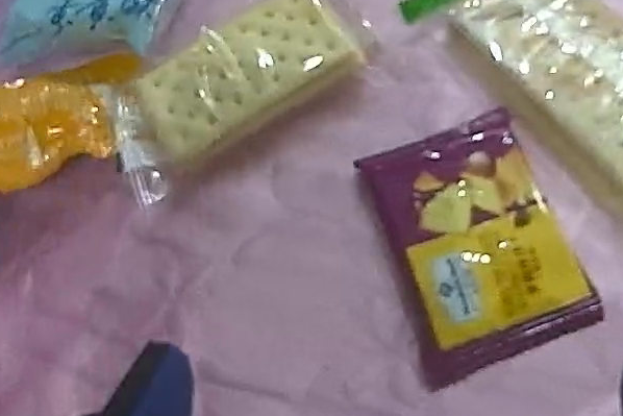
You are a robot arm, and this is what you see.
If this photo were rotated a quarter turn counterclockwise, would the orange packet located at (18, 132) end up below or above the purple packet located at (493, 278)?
Below.
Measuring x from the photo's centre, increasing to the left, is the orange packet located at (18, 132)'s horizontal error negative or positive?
Positive.
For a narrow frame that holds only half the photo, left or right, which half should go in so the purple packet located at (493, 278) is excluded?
Left.
